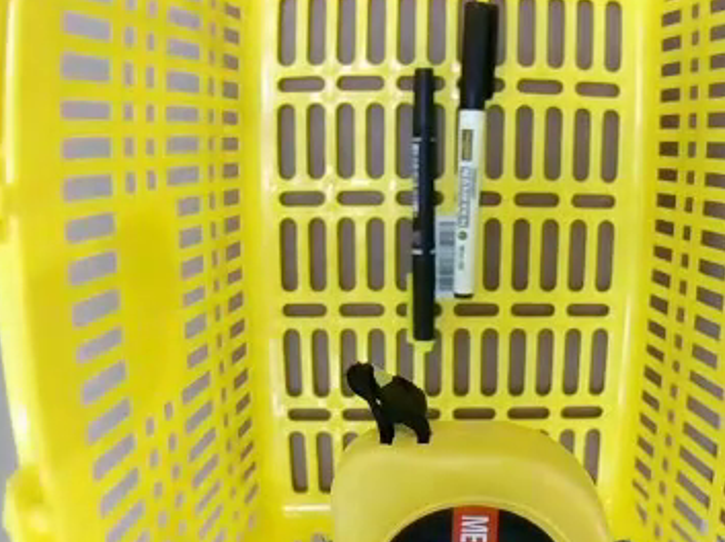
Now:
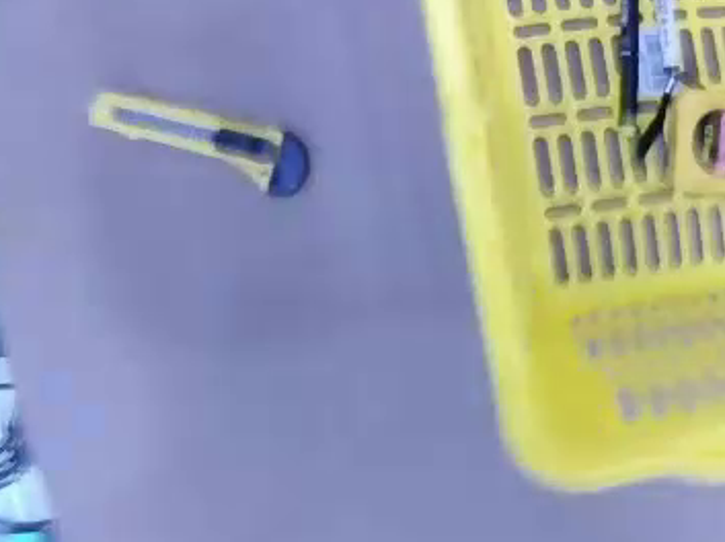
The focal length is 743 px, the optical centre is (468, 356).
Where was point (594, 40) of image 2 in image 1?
[375, 220]
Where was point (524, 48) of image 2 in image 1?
[289, 219]
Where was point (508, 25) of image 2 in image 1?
[274, 189]
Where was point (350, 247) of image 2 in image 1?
hidden
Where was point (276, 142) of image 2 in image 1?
hidden
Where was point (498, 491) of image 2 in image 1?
out of view
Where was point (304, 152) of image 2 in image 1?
hidden
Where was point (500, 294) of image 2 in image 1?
out of view
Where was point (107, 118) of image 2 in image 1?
out of view
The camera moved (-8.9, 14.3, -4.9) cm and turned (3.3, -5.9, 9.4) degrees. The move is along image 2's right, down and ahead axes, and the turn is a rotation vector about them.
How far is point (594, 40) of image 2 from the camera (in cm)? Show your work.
In image 1: (375, 220)
Lens distortion: too large to triangulate
Depth by eye ≈ 40.0 cm
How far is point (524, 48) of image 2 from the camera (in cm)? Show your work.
In image 1: (289, 219)
Lens distortion: too large to triangulate
Depth by eye ≈ 40.0 cm
